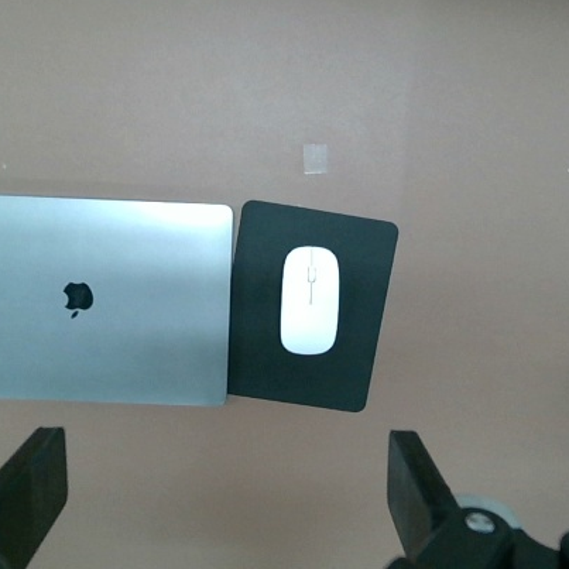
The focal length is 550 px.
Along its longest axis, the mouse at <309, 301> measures 4.4 inches.
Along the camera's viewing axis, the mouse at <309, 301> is 21.5 inches out.
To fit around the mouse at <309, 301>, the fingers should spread 2.3 inches.
